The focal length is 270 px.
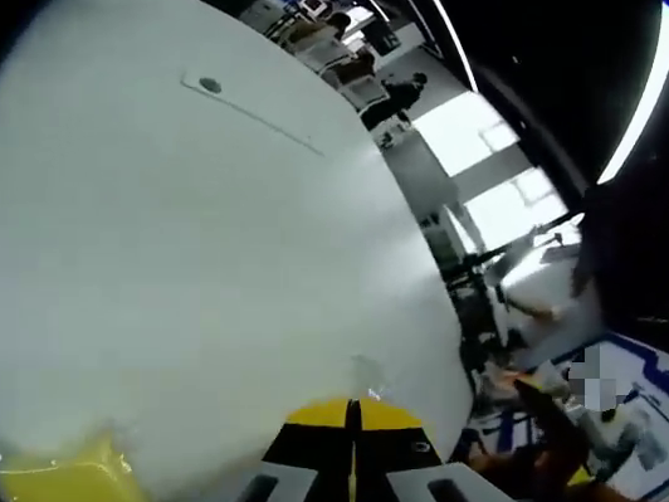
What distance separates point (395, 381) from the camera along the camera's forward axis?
29.7 centimetres

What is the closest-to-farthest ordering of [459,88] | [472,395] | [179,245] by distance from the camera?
[179,245] < [472,395] < [459,88]

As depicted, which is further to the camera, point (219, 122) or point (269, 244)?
point (219, 122)

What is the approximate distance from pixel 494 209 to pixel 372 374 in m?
4.64

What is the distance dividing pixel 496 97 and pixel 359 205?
5.09 m

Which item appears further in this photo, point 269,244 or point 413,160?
point 413,160

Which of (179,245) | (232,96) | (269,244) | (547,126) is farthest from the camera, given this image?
(547,126)

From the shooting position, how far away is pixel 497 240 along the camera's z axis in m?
3.88

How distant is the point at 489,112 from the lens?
4062 mm

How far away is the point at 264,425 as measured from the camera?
151 millimetres

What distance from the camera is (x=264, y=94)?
1.333 feet

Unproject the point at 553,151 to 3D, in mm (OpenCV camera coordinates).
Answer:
(3139, -1569, 2703)

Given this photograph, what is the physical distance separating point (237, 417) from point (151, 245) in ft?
0.42

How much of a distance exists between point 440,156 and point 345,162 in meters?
4.79

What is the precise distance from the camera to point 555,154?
106.39 inches

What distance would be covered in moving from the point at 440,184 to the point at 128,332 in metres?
1.56

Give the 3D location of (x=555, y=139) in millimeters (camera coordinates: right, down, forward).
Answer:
(3122, -1745, 2608)

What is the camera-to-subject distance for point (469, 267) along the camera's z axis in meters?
0.80

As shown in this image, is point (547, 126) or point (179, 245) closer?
point (179, 245)

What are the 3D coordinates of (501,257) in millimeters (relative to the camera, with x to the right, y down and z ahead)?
(528, 10, 730)

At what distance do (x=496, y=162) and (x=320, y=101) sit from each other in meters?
4.59

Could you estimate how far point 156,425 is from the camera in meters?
0.10

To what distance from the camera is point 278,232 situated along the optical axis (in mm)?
271
